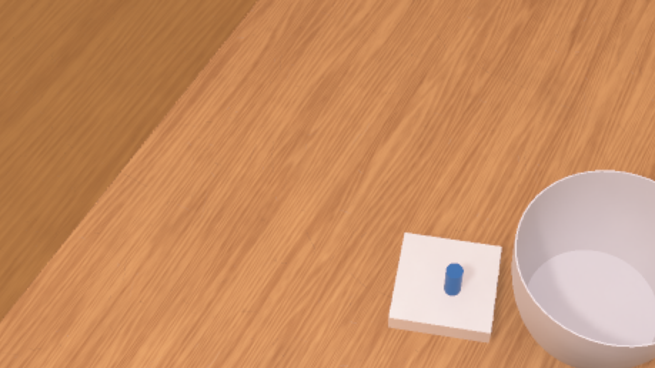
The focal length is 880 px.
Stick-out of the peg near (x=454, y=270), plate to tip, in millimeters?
31

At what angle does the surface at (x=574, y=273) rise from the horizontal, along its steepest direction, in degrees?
0

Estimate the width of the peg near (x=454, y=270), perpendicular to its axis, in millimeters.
14

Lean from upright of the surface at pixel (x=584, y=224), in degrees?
16

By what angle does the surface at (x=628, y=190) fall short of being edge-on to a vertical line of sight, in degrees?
4

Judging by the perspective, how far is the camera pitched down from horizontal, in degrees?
56

